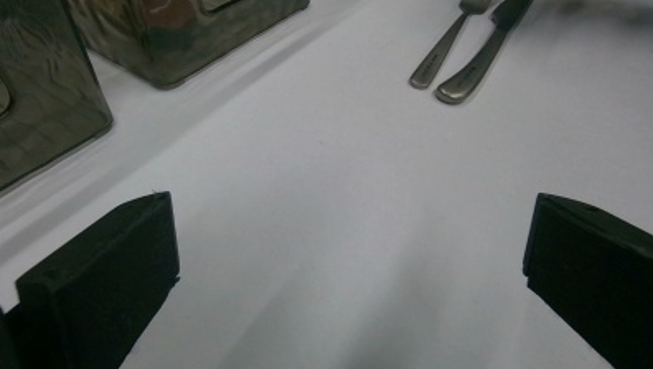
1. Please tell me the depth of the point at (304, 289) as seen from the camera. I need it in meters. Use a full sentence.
Seen from the camera, the point at (304, 289) lies at a depth of 0.139 m.
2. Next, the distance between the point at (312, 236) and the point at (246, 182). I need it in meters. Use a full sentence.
distance from the point at (312, 236) to the point at (246, 182) is roughly 0.042 m
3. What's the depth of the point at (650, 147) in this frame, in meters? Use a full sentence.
The distance from the camera to the point at (650, 147) comes out to 0.213 m.
